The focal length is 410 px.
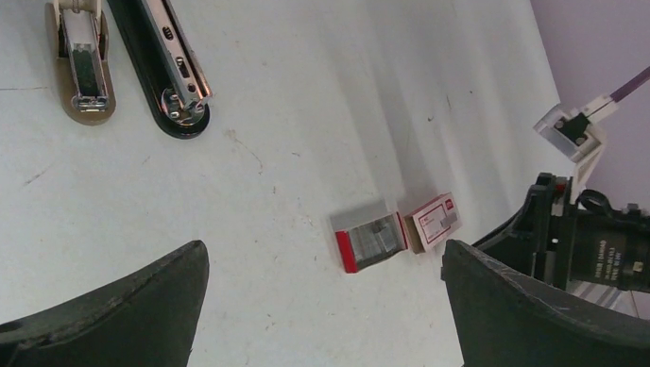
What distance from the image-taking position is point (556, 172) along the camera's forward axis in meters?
0.61

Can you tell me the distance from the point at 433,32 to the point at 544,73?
28.8 centimetres

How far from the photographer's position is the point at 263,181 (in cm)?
30.5

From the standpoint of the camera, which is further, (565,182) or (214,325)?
(565,182)

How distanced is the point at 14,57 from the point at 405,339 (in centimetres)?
34.9

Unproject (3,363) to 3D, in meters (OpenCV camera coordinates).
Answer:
(-0.045, 0.025, 0.055)

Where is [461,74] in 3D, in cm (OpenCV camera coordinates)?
(16.8, -13.4, 50.2)

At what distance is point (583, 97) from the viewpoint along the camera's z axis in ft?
2.23

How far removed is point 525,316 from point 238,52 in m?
0.29

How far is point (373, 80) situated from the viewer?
402mm

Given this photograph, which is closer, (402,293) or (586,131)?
(586,131)

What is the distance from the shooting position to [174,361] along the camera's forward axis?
0.11 m

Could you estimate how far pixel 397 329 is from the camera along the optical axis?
1.167ft

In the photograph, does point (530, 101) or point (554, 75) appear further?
point (554, 75)

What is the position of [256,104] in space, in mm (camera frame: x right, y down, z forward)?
(-53, -61, 315)

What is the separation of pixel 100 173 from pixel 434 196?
308mm

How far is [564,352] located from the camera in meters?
0.07

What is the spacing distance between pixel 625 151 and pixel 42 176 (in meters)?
0.78

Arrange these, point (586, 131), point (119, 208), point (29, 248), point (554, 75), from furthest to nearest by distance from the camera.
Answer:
point (554, 75) > point (586, 131) > point (119, 208) > point (29, 248)

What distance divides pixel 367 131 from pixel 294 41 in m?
0.10

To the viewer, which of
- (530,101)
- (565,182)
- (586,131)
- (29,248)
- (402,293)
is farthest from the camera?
(530,101)

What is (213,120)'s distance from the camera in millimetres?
291

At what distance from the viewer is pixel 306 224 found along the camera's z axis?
321 mm
